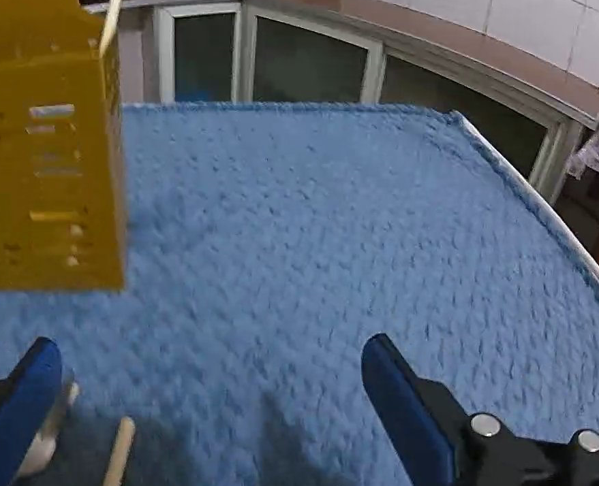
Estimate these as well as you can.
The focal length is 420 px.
The actual distance between the spot at pixel (135, 22) and the spot at pixel (186, 16) is close to 0.155 m.
From the look of it, the spot at pixel (135, 22) is 1.056 m from the camera.
The depth of the spot at pixel (499, 325) is 0.244 m.
The picture puts the spot at pixel (186, 16) at a depth of 1.106 m.
As the crow flies, the spot at pixel (257, 165) to the spot at pixel (499, 325) is 0.223 m.
The distance from the camera to the spot at pixel (290, 92) comes out to 1.301 m.
The camera is separated from the spot at pixel (211, 479) by 0.150 m.
The estimated depth of the spot at pixel (438, 470) from the camera is 0.071 m.
